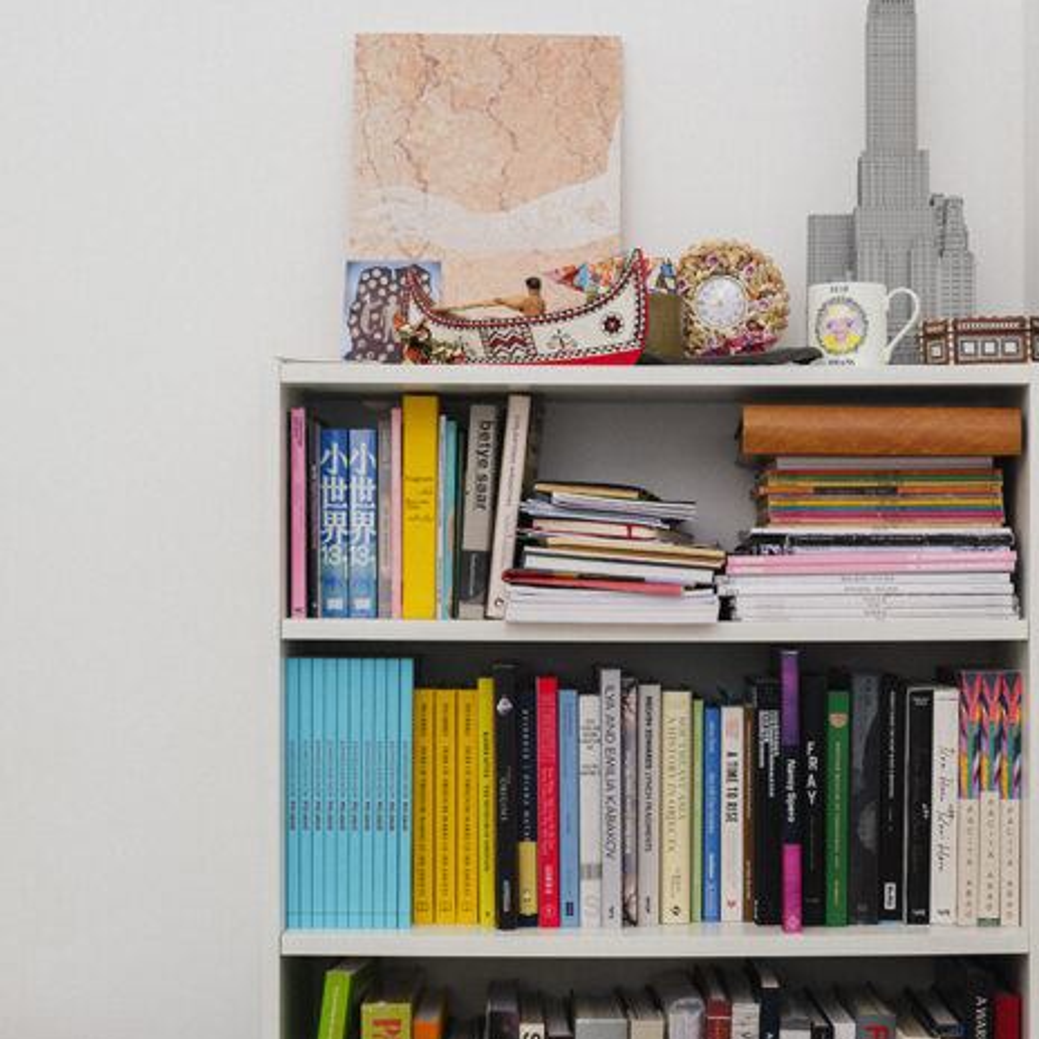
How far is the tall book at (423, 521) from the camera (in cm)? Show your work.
Endpoints: (420, 395), (420, 620)
Physical size ≈ 27.6 cm
Size in the image = 620 − 395 = 225 px
Focal length ≈ 1610 px
Distance = focal length × physical size / size in the image = 1610 × 27.6 / 225 = 197.5 cm
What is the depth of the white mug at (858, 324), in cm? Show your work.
Endpoints: (807, 321), (921, 321)
Physical size ≈ 14.2 cm
Size in the image = 921 − 807 = 114 px
Distance = focal length × physical size / size in the image = 1610 × 14.2 / 114 = 200.5 cm
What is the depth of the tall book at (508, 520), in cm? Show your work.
Endpoints: (524, 393), (501, 620)
Physical size ≈ 28.0 cm
Size in the image = √((524 − 501)² + (620 − 393)²) = 228 px
Distance = focal length × physical size / size in the image = 1610 × 28.0 / 228 = 197.7 cm
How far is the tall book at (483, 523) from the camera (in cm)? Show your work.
Endpoints: (485, 403), (470, 616)
Physical size ≈ 26.4 cm
Size in the image = √((485 − 470)² + (616 − 403)²) = 214 px
Distance = focal length × physical size / size in the image = 1610 × 26.4 / 214 = 198.6 cm
